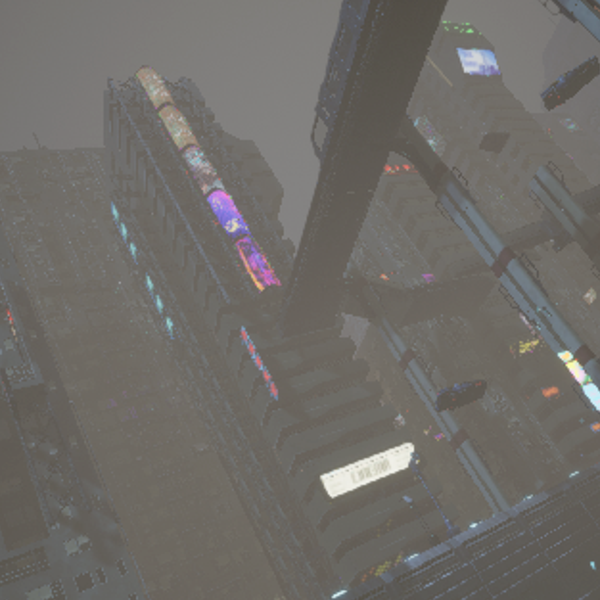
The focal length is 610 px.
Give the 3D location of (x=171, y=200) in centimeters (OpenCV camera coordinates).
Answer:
(-1342, -1035, 7444)

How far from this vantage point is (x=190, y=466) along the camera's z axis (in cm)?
8083

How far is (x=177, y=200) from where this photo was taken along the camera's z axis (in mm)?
70988

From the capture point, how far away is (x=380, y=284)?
62638mm

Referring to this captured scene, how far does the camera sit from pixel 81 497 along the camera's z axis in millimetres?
50872

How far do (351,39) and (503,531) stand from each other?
38070 millimetres

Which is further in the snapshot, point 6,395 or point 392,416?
point 392,416

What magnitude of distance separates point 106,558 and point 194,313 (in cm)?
3019

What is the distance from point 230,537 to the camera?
77484 mm

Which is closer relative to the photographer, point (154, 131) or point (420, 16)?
point (420, 16)

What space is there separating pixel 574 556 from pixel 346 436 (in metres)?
24.6

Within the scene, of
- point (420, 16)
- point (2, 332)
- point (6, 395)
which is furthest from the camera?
point (2, 332)

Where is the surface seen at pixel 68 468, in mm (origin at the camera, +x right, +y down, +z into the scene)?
(-18762, 14348, 53404)

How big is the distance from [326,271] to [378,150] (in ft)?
44.9

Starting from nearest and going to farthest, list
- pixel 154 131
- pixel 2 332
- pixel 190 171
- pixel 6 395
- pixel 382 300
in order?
pixel 6 395 < pixel 2 332 < pixel 382 300 < pixel 190 171 < pixel 154 131

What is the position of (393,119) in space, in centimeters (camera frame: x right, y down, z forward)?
(741, -1312, 4799)

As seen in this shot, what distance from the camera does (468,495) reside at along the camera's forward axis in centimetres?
6991

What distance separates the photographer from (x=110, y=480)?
3109 inches

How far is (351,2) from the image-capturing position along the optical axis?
147 ft

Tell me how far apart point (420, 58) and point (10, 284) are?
1725 inches

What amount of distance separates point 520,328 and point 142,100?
5230 cm

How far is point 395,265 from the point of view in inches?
2965

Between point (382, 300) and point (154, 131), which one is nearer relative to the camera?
point (382, 300)
